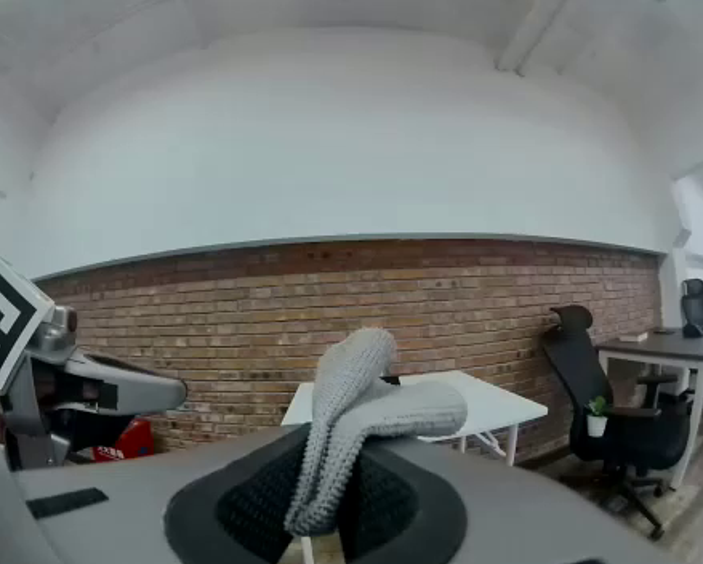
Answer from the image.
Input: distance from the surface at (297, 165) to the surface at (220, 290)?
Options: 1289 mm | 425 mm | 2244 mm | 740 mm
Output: 740 mm
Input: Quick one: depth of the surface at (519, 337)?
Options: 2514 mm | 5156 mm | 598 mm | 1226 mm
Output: 1226 mm
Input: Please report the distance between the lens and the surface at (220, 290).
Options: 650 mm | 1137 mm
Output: 1137 mm
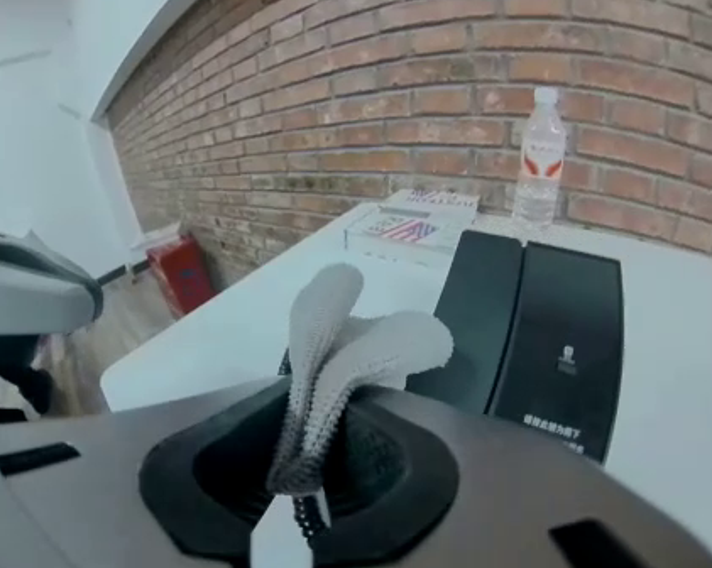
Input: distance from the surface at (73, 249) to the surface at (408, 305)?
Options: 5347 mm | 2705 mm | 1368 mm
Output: 2705 mm
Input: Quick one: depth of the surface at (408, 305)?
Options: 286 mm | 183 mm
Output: 286 mm
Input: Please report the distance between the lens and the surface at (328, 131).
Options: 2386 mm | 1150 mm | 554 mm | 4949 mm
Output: 554 mm
